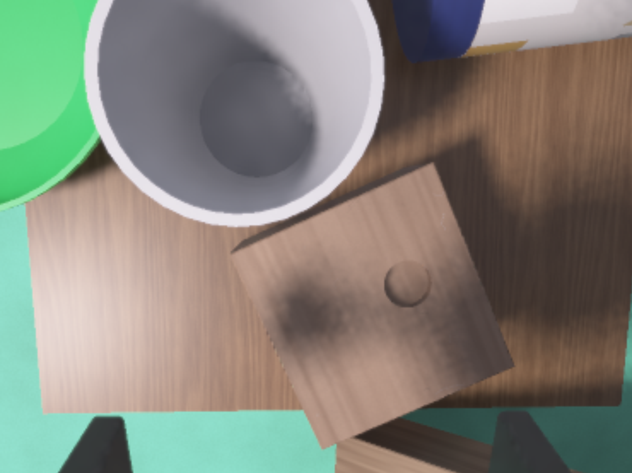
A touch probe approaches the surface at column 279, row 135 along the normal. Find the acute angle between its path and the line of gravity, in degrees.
Approx. 0 degrees
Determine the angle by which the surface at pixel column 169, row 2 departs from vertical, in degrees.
Approx. 7 degrees
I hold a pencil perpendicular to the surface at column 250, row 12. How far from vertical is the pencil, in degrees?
Approx. 83 degrees
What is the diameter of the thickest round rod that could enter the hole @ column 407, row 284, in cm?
Approx. 1.5 cm
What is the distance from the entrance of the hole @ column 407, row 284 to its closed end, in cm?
Approx. 0.5 cm
